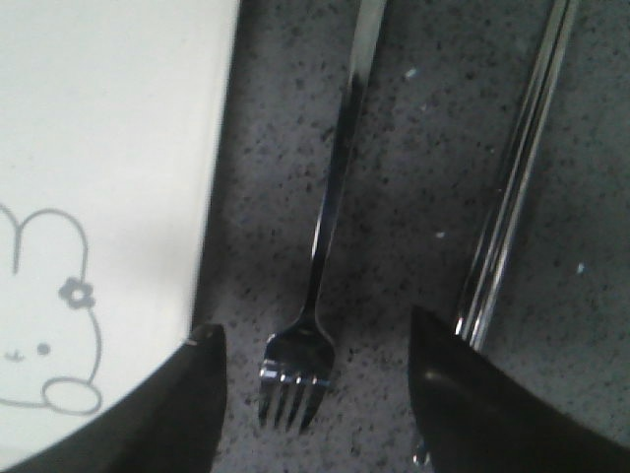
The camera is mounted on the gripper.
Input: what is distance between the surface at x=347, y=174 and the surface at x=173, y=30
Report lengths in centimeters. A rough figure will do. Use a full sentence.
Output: The segment joining the surface at x=347, y=174 and the surface at x=173, y=30 has a length of 7 cm.
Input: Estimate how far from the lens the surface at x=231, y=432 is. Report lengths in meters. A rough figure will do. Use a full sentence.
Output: The surface at x=231, y=432 has a depth from the camera of 0.18 m.
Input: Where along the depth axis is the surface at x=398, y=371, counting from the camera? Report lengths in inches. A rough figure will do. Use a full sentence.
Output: Measured from the camera, the surface at x=398, y=371 is 7 in away.
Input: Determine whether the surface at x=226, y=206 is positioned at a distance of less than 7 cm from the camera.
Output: No.
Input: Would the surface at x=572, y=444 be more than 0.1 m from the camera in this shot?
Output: No.
